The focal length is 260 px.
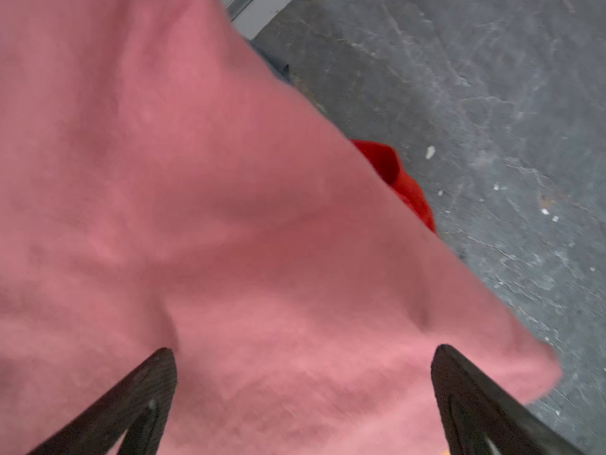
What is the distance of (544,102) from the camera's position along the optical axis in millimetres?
230

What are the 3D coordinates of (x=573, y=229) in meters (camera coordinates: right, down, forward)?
(0.268, 0.002, 0.258)

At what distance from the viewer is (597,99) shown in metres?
0.237

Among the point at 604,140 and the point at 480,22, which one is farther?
the point at 604,140

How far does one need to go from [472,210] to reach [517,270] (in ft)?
0.261

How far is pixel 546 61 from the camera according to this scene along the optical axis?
223 mm

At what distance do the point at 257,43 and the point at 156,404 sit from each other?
20.8 cm

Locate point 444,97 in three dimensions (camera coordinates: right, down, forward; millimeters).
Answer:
(119, -102, 216)

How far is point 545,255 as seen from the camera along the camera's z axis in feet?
0.850

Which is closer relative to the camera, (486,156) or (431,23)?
(431,23)

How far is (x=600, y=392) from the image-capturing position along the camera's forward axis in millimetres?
303

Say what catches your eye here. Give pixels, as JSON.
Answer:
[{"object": "bright red t-shirt", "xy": [401, 179]}]

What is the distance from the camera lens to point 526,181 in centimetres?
24.1

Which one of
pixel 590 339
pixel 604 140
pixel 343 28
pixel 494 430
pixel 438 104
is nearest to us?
pixel 494 430

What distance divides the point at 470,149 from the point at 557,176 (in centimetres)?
9.8

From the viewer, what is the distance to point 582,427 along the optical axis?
30.8 centimetres

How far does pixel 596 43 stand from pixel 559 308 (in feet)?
0.774

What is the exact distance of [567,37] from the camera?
0.222 metres
